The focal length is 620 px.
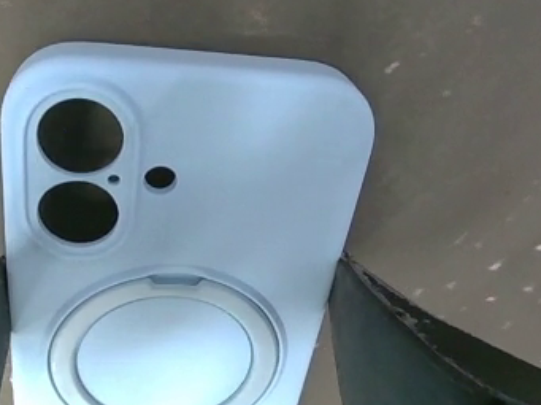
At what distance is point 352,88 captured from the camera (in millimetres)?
124

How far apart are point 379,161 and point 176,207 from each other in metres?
0.049

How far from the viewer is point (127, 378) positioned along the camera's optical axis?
148 millimetres

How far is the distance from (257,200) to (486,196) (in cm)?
6.0

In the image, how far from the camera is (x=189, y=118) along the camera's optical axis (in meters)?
0.119

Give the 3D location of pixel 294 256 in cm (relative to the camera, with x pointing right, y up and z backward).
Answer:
(0.5, -1.2, -13.9)

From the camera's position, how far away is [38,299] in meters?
0.133

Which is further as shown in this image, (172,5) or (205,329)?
(205,329)

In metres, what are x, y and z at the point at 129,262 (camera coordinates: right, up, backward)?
(-0.031, -0.013, -0.132)

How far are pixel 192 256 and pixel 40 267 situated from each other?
0.108 feet

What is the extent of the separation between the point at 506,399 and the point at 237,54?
0.081 m

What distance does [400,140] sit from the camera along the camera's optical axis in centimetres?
14.4

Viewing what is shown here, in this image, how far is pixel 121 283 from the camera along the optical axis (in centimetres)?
13.5

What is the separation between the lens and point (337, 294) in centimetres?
14.3

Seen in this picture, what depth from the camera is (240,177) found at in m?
0.127

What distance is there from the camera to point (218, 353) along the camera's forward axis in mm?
149

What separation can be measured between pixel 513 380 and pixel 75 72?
8.6 centimetres

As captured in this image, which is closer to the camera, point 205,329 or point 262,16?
point 262,16

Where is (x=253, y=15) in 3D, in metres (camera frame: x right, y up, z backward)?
(-0.004, 0.037, -0.124)

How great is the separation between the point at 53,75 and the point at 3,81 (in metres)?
0.020
